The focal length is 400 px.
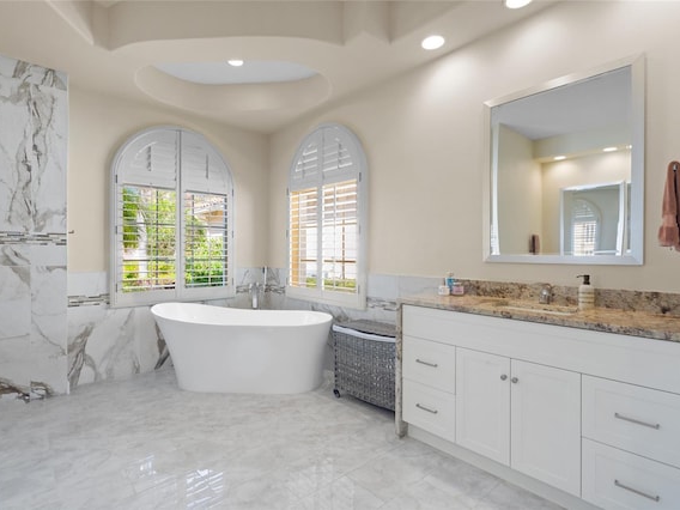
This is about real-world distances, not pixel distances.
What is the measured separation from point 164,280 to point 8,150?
164cm

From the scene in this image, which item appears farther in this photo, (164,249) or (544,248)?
(164,249)

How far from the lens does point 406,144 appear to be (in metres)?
3.23

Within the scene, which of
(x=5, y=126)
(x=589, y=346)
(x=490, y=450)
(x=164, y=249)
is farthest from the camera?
(x=164, y=249)

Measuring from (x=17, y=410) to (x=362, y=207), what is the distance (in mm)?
3136

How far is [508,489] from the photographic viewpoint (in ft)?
6.65

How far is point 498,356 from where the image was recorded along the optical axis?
2.06 meters

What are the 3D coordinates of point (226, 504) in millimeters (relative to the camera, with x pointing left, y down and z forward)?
(538, 1185, 1874)

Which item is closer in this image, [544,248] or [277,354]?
[544,248]

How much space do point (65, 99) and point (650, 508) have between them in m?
4.58

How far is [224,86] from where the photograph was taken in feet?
13.3

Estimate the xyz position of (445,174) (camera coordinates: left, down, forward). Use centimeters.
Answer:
(-78, -60, 293)

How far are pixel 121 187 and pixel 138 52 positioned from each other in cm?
132

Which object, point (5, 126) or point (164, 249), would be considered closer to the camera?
point (5, 126)

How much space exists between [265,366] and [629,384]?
8.13ft

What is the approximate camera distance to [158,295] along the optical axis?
3.98 m

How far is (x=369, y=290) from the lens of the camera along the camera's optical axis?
11.6ft

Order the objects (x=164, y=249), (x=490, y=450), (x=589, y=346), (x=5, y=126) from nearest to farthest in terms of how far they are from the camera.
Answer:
(x=589, y=346)
(x=490, y=450)
(x=5, y=126)
(x=164, y=249)

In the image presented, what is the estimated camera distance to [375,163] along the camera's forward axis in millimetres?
3494

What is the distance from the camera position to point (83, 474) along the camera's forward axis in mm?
2113

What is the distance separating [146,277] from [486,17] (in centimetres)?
357

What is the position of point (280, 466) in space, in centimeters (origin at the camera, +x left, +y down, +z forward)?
(33, 118, 221)

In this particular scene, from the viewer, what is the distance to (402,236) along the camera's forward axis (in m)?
3.25
